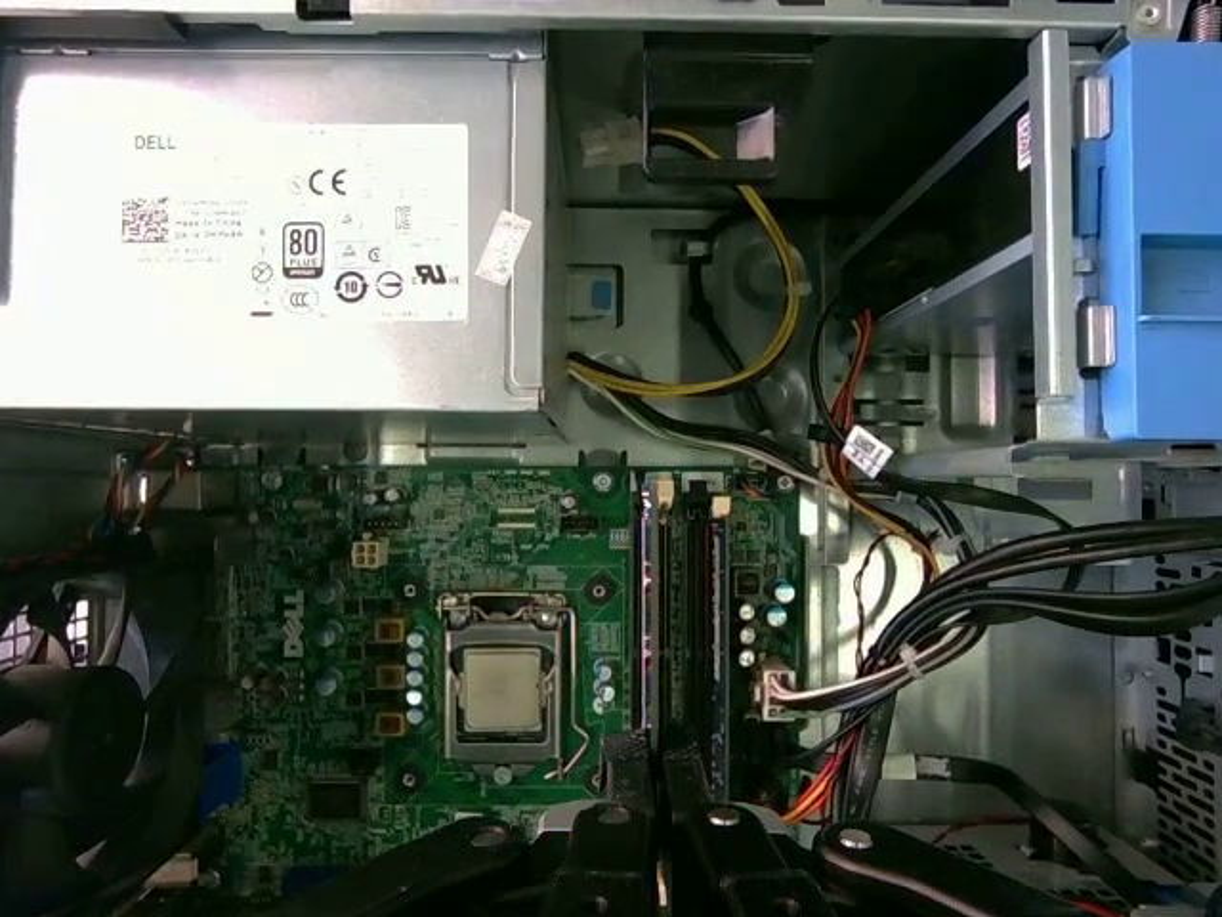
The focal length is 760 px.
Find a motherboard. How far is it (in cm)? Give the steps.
Location: (440, 639)
Opposite edges: (229, 685), (750, 680)
Span in pixels = √((750 - 229)² + (685 - 680)²) = 521 px
Real span ≈ 20.5 cm
Depth = focal length × real span / span in pixels = 760 × 20.5 / 521 = 29.9 cm
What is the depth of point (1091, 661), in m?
0.317
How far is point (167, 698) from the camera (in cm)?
24.0
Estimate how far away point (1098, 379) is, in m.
0.159
